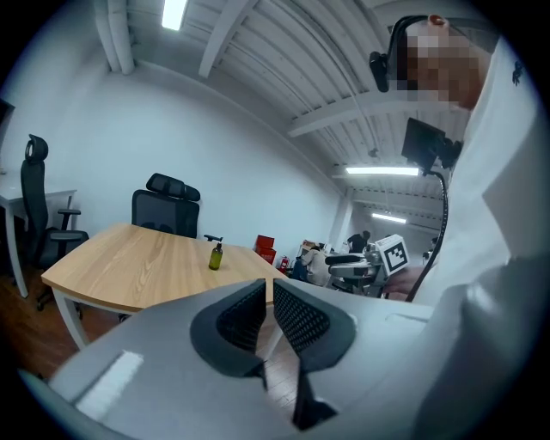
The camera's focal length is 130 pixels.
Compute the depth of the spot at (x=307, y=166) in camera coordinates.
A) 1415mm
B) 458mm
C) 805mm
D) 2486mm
D)
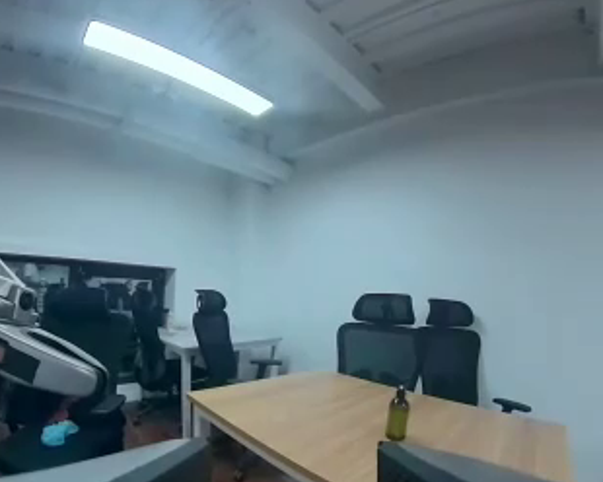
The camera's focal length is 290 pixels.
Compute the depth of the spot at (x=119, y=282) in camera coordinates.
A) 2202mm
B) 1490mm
A)
